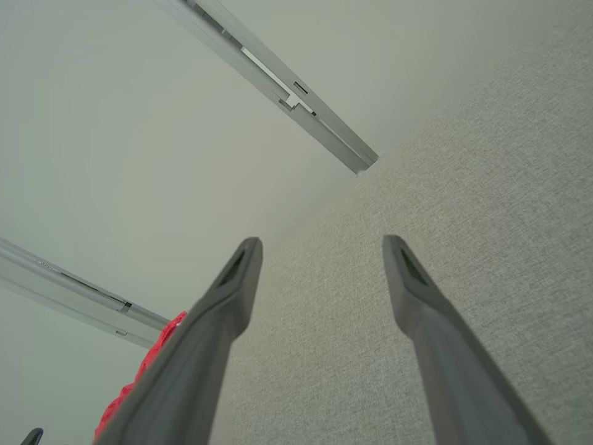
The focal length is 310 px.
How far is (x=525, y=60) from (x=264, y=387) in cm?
43.6

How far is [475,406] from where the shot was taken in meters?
0.055

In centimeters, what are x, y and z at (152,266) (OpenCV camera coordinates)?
(-49.3, 15.3, 108.2)

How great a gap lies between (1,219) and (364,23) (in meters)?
1.255

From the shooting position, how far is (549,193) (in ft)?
0.631

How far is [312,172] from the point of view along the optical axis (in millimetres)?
793

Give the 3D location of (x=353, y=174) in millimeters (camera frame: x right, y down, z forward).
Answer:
(149, -123, 779)

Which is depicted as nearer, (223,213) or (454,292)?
(454,292)

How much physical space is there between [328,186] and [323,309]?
1.745 feet

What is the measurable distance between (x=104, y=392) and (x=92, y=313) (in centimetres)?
28.1

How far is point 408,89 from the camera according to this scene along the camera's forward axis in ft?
2.098

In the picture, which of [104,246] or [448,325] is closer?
[448,325]

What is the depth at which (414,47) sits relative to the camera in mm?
591

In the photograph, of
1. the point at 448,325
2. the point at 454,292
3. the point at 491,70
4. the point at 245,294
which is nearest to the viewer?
the point at 448,325

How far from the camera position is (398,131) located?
69.4 cm

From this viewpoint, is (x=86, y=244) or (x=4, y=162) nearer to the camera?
(x=4, y=162)

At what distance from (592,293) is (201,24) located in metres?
0.733

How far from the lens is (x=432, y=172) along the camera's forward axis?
302 millimetres

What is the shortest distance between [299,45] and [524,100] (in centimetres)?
47.8

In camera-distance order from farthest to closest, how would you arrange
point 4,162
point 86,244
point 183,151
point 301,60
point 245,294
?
point 86,244
point 4,162
point 183,151
point 301,60
point 245,294

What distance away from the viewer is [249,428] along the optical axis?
0.314m

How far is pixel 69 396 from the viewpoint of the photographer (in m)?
1.053

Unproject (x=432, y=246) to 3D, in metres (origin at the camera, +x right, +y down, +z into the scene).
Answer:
(0.113, 0.020, 0.246)
